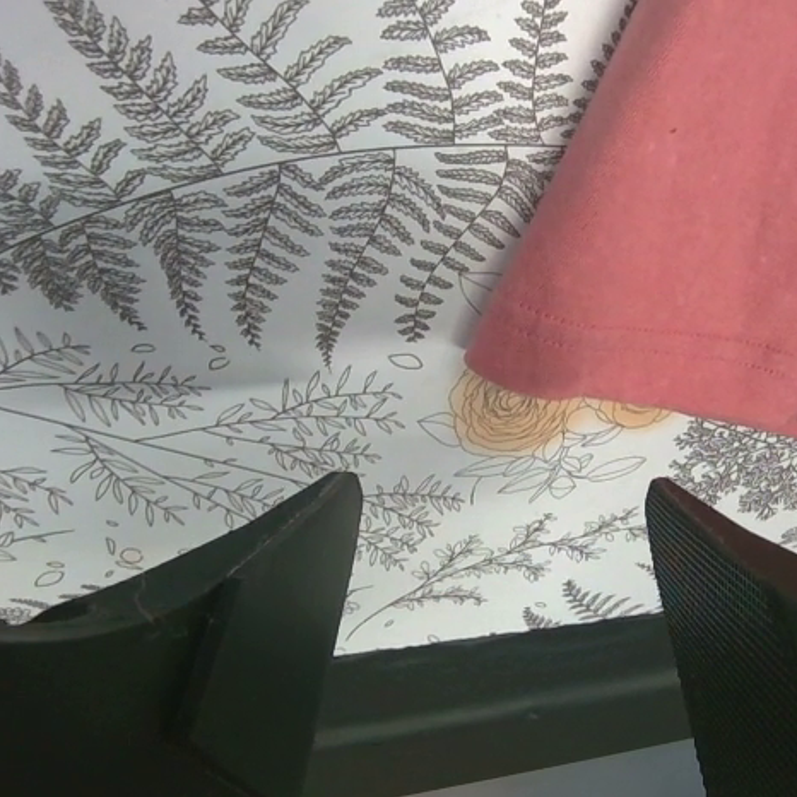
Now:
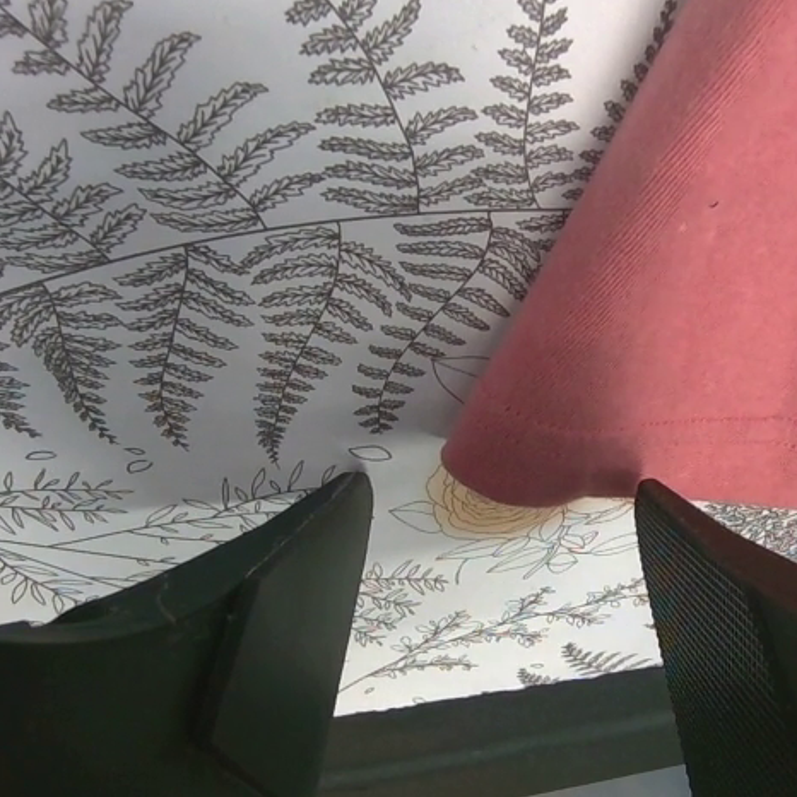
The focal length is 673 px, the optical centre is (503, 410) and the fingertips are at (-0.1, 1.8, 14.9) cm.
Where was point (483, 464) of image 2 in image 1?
[501, 357]
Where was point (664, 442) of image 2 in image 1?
[645, 348]
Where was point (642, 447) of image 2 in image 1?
[628, 349]
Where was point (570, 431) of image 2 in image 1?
[569, 328]
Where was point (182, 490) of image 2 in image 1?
[250, 389]
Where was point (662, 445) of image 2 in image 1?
[644, 351]
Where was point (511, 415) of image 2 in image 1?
[523, 310]
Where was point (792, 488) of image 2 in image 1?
[754, 403]
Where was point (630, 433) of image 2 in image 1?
[617, 336]
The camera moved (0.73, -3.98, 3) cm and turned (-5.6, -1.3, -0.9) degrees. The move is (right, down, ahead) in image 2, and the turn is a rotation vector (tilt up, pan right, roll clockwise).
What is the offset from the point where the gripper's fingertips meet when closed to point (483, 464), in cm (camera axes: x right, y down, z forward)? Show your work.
Same point in image 1: (501, 357)
Lens distortion: small
With the camera's turn undone = (501, 357) rotated by (5.6, 1.3, 0.9) degrees = (518, 290)
Shift in y = 290 - 464 = -174 px
Pixels from centre = 290 - 410 = -120 px
Depth = (focal length · move down - pixels from centre · move ahead) / shift = (673 · (-3.98) - (-120) · 3) / (-174) = (-2678.54 - (-360)) / (-174) = -2318.54 / (-174) = 13.3 cm
Right of the camera = (x - centre x) · depth / focal length = (483 - 503) · 13.3 / 673 = -0.4 cm
Down from the camera = (y - centre y) · depth / focal length = (464 - 410) · 13.3 / 673 = 1.1 cm
From the fingertips = (right, down, depth) - fingertips = (-0.4, 1.1, 13.3) - (-0.1, 1.8, 14.9) = (-0.3, -0.7, -1.6) cm
Is that point where the fingertips would close? maybe
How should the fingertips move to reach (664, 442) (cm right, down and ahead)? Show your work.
Same point in image 1: (645, 348)
Lens distortion: small
With the camera's turn undone = (645, 348) rotated by (5.6, 1.3, 0.9) degrees = (665, 283)
Shift in y = 283 - 442 = -159 px
Pixels from centre = 283 - 410 = -127 px
Depth = (focal length · move down - pixels from centre · move ahead) / shift = (673 · (-3.98) - (-127) · 3) / (-159) = (-2678.54 - (-381)) / (-159) = -2297.54 / (-159) = 14.4 cm
Right of the camera = (x - centre x) · depth / focal length = (664 - 503) · 14.4 / 673 = 3.4 cm
Down from the camera = (y - centre y) · depth / focal length = (442 - 410) · 14.4 / 673 = 0.7 cm
From the fingertips = (right, down, depth) - fingertips = (3.4, 0.7, 14.4) - (-0.1, 1.8, 14.9) = (3.5, -1.1, -0.5) cm
Is that point where the fingertips would close? maybe
